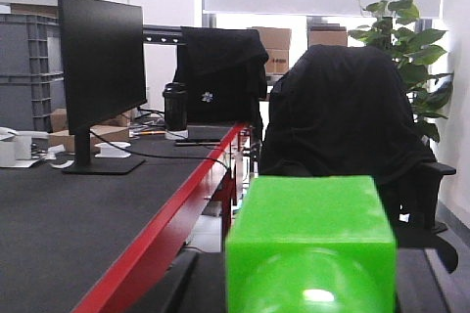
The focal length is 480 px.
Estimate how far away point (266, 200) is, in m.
0.100
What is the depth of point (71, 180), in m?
1.247
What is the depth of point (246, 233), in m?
0.086
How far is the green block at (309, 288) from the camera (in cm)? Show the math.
True size ≈ 2.9 cm
Edges: (227, 288), (394, 288)
Size in pixels = 394 − 227 = 167 px
Distance from the camera = focal length × true size ÷ size in pixels = 480 × 2.9 ÷ 167 = 8.3 cm
